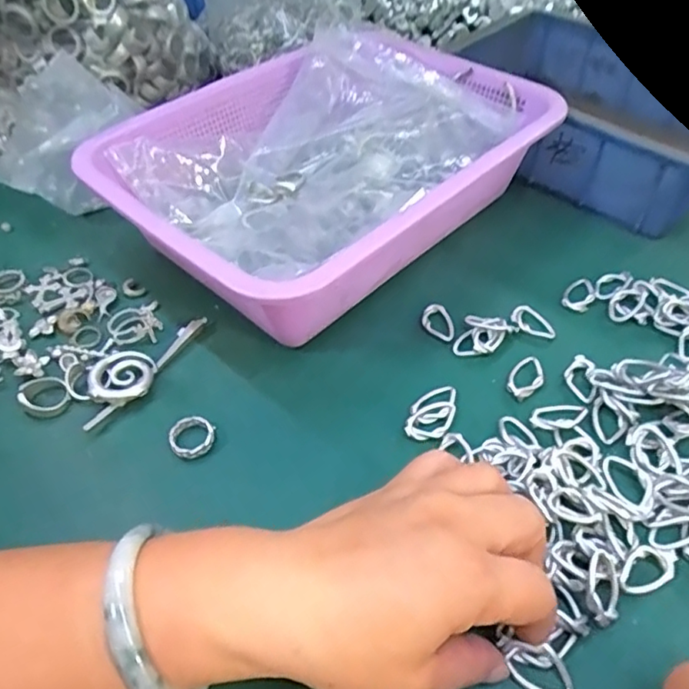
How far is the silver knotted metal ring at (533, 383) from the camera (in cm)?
34.9
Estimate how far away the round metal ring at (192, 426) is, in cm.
32.3
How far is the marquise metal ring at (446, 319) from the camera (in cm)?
37.9
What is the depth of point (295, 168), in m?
0.380
